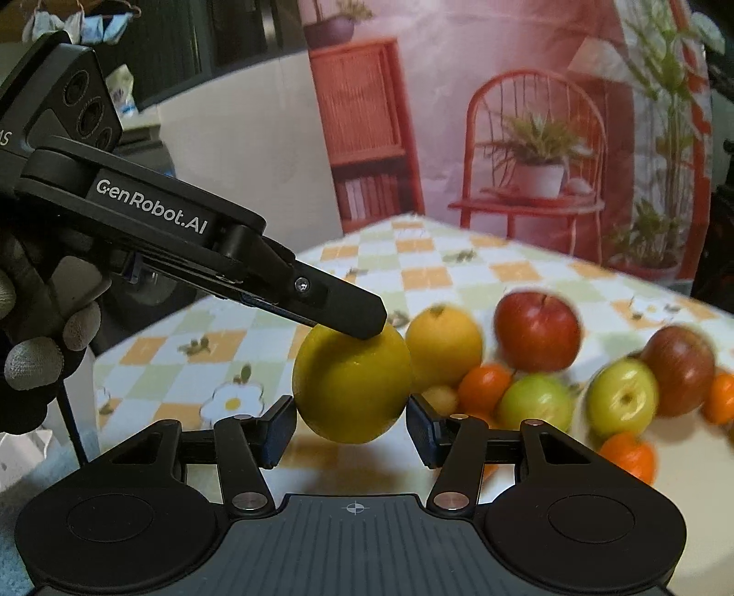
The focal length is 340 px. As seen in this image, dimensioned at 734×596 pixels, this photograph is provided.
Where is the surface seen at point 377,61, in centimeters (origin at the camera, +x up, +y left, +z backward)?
(59.1, -5.9, -61.4)

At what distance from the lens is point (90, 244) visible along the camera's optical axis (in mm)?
100

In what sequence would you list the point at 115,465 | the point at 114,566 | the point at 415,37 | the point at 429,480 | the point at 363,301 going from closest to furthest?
the point at 114,566
the point at 115,465
the point at 363,301
the point at 429,480
the point at 415,37

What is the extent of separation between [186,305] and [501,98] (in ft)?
3.75

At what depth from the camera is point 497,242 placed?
1.503 feet

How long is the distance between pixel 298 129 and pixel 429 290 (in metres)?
0.92

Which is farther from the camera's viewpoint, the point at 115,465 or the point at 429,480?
the point at 429,480

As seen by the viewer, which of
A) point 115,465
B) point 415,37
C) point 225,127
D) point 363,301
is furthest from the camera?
point 225,127

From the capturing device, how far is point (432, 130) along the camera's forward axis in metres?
0.70

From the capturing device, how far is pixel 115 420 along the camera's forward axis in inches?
9.85

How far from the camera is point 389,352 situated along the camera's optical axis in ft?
0.43

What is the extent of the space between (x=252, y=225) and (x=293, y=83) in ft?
3.70

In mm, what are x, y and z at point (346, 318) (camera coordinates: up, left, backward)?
(1, 2, -124)

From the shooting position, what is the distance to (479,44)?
0.56 m

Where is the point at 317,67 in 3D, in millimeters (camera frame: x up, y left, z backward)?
(592, 81, -636)

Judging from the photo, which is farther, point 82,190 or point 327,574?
point 82,190

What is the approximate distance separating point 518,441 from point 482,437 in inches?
0.48

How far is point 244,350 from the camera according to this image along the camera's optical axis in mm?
317

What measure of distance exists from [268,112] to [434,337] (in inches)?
43.25

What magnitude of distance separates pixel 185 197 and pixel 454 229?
0.51 meters

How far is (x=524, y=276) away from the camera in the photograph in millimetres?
360

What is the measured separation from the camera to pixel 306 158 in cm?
104.9

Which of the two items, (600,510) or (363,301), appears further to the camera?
(363,301)
